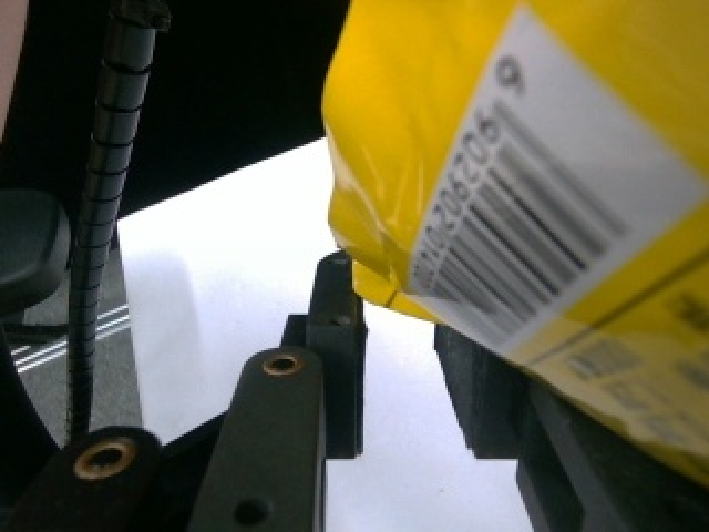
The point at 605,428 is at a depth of 62 mm.
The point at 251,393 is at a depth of 67 mm.
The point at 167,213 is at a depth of 363 mm.
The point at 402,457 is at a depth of 214 mm.
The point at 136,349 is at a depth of 282 mm.
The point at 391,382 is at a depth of 240 mm.
